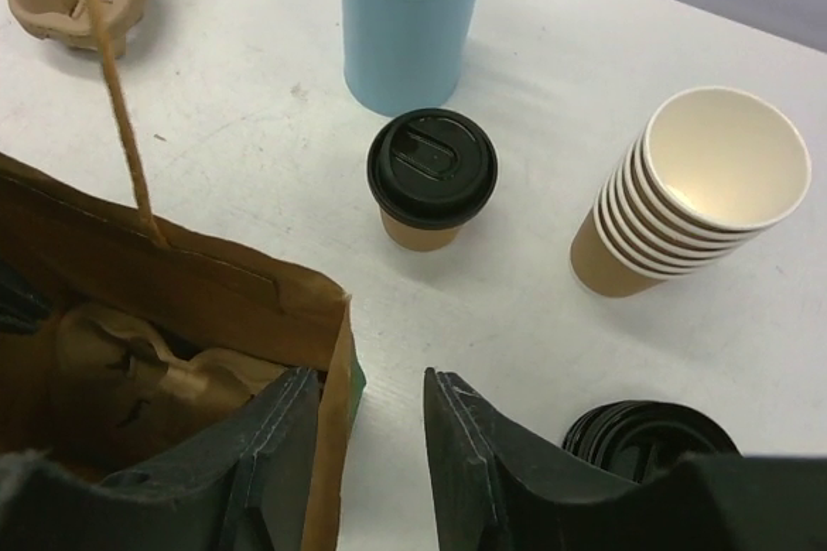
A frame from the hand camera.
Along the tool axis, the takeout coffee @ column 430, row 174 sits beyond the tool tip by 8.1 inches.
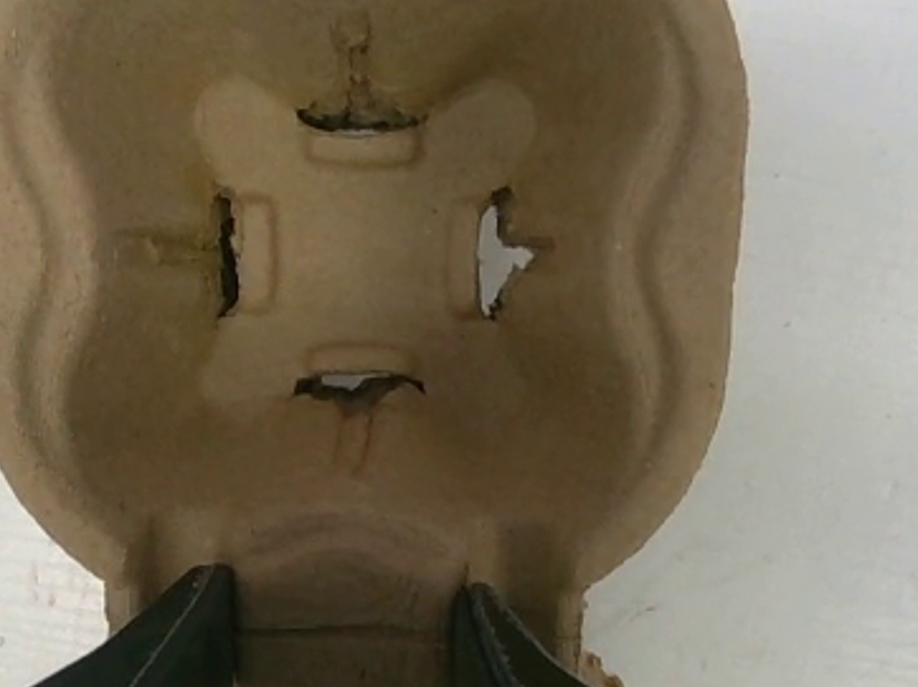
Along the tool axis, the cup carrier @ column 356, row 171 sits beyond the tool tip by 2.6 inches.
